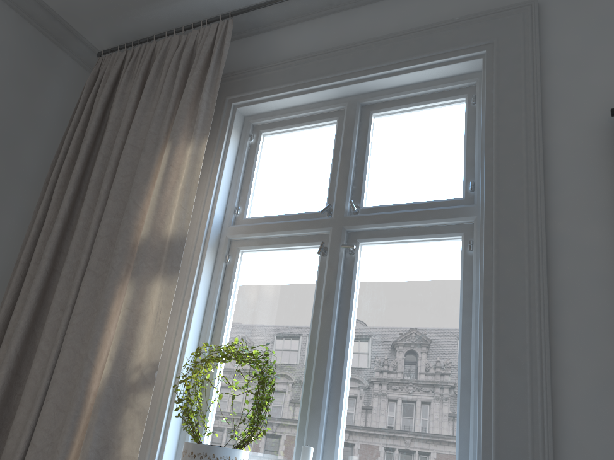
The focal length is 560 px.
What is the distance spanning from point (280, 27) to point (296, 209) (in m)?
0.89

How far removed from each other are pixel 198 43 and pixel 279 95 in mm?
431

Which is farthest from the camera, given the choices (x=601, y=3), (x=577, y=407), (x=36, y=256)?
(x=36, y=256)

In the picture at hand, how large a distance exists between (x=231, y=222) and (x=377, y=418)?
99 centimetres

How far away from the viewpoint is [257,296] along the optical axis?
2.15 metres

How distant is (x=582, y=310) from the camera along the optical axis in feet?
4.93

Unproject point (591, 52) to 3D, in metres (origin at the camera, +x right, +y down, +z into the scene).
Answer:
(0.91, -0.57, 1.80)

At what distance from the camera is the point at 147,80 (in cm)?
241

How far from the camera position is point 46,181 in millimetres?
2437

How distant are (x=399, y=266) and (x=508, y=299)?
0.44m

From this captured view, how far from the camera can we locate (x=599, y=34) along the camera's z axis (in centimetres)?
181

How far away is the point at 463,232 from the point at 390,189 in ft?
1.12

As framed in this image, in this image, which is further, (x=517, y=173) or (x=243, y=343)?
(x=243, y=343)

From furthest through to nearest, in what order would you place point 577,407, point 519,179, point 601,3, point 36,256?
point 36,256 > point 601,3 > point 519,179 > point 577,407

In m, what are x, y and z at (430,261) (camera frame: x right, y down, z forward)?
(0.42, 0.11, 1.89)

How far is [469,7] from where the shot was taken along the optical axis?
210 centimetres

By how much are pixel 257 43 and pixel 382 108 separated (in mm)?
735

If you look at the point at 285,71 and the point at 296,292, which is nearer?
the point at 296,292

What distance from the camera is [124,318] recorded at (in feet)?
6.19

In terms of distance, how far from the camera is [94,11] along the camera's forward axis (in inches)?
106

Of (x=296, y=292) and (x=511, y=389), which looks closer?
(x=511, y=389)

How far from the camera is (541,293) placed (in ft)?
5.06

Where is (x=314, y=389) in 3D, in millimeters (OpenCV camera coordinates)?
(25, 524, 1834)
